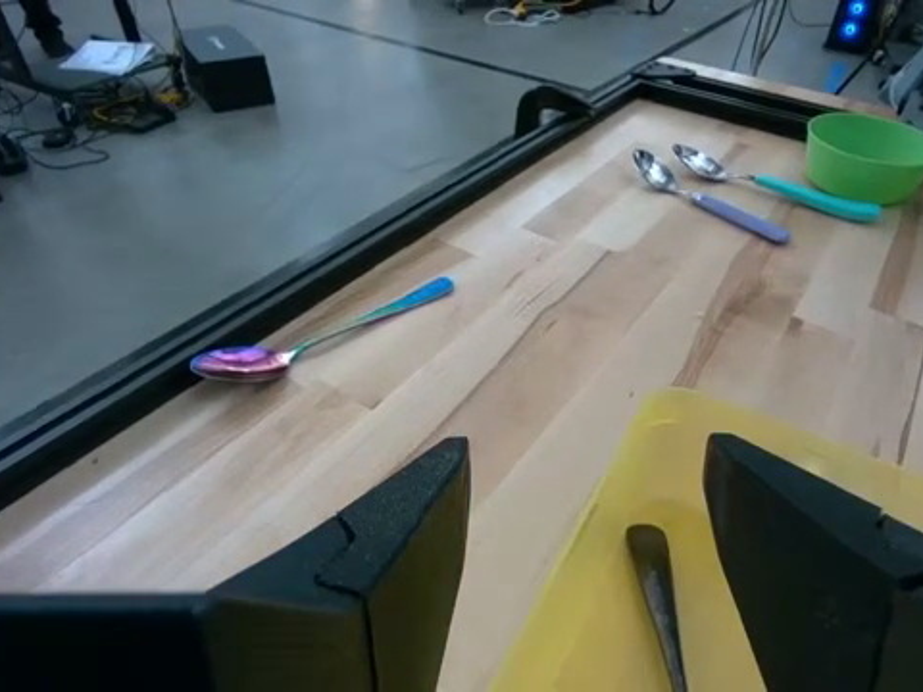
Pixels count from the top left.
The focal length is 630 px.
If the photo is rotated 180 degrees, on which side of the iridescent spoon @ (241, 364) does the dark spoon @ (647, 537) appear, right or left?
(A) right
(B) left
B
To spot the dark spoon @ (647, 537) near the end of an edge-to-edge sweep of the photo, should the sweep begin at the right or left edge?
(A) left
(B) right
A
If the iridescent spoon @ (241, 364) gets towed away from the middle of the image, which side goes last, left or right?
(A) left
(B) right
B
